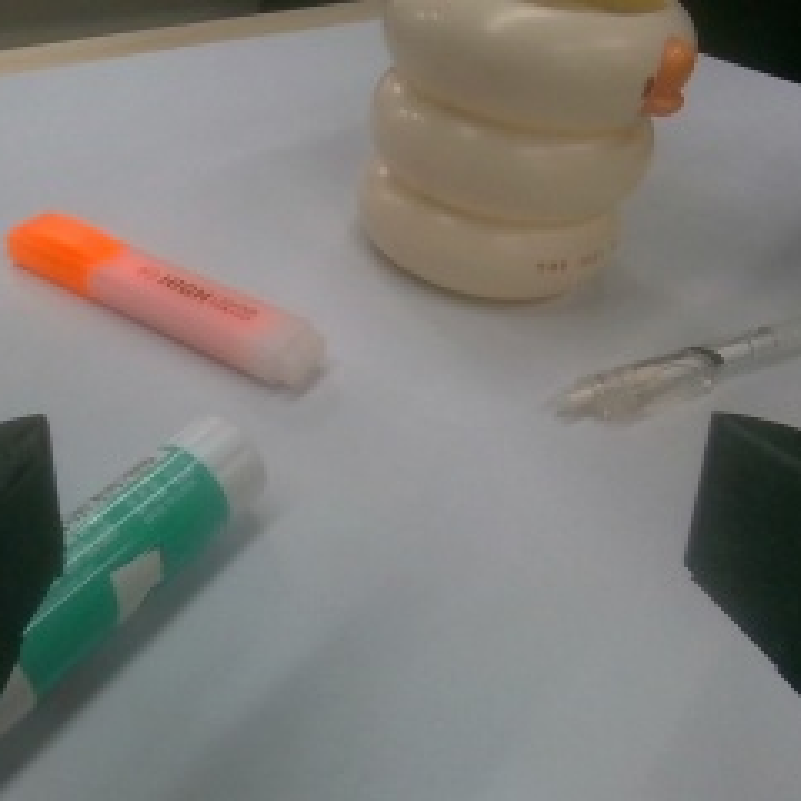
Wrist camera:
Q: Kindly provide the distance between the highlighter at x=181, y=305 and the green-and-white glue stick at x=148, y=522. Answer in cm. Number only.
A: 9.5
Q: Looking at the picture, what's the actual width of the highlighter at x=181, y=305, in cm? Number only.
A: 2.2
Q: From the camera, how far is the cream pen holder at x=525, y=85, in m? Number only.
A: 0.214
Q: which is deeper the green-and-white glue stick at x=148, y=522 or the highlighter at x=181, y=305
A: highlighter
